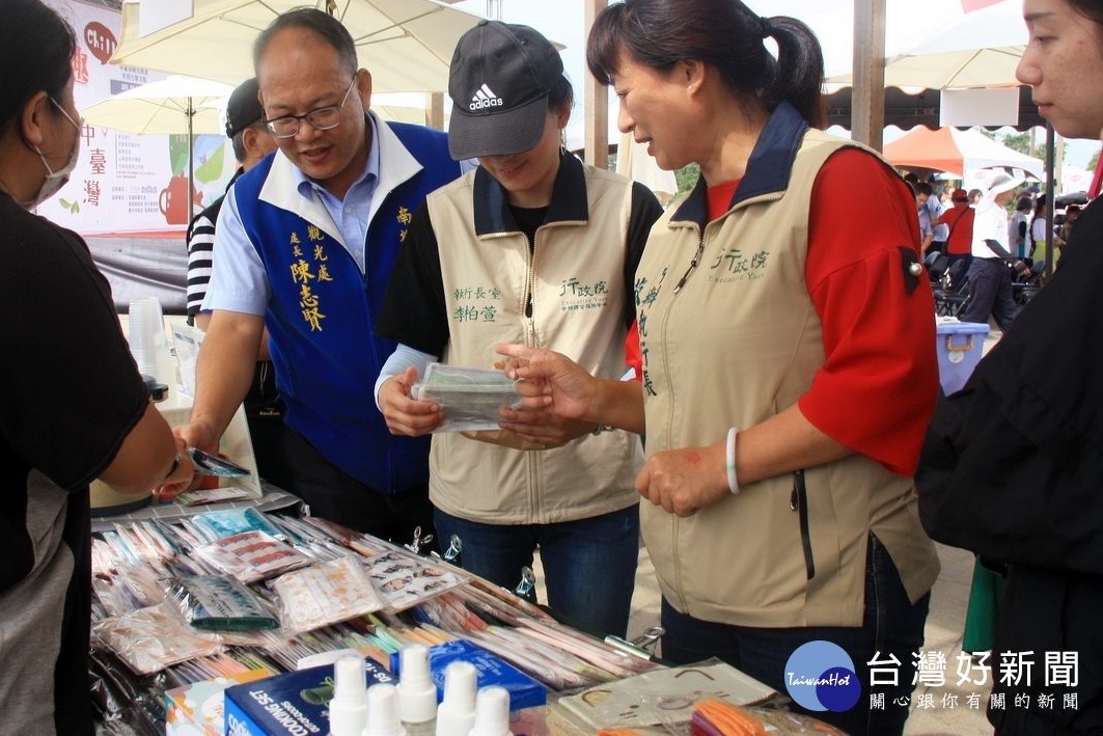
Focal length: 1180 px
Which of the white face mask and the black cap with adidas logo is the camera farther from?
the black cap with adidas logo
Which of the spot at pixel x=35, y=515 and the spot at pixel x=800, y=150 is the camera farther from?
the spot at pixel x=800, y=150
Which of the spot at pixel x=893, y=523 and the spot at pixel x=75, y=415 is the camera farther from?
the spot at pixel x=893, y=523
